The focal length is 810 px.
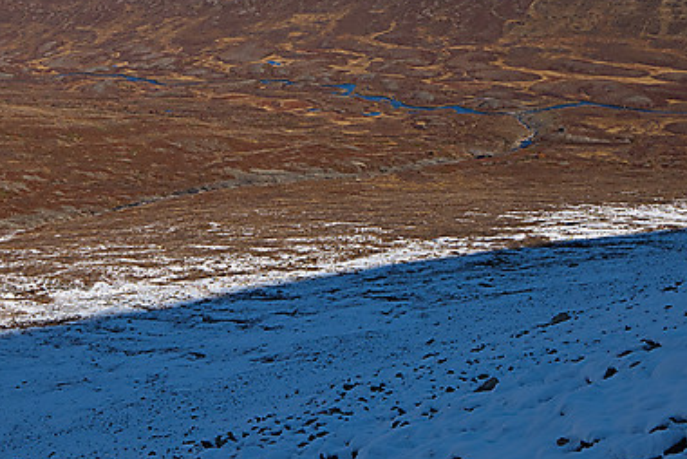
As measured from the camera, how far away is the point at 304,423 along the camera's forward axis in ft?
53.4

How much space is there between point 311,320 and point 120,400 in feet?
26.8

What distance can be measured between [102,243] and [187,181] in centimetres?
1676

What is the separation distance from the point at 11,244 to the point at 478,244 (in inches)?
950

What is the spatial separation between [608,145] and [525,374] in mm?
62186

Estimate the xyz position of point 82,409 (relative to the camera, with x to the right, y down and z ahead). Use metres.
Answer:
(-6.52, 4.49, 19.97)

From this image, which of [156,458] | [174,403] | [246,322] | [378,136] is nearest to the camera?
[156,458]

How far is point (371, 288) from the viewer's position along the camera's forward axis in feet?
102

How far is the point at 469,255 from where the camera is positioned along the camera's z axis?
36.4 meters

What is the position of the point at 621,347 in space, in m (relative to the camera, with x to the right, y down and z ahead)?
(5.26, 2.26, 15.80)

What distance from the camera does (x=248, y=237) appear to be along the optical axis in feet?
136

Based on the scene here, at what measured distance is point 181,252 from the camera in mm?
38805

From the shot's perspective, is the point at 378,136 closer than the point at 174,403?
No

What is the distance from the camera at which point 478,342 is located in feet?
68.5

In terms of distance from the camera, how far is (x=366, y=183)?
59497mm

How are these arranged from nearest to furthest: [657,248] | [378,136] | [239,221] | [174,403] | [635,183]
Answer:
1. [174,403]
2. [657,248]
3. [239,221]
4. [635,183]
5. [378,136]

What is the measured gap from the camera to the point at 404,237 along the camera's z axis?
132 feet

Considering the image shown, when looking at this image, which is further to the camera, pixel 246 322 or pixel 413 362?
pixel 246 322

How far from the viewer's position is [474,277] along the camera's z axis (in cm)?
3205

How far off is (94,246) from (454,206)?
21048 millimetres

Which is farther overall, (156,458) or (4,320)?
(4,320)

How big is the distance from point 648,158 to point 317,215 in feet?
117

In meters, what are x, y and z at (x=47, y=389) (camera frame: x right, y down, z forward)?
(-8.15, 4.41, 21.99)
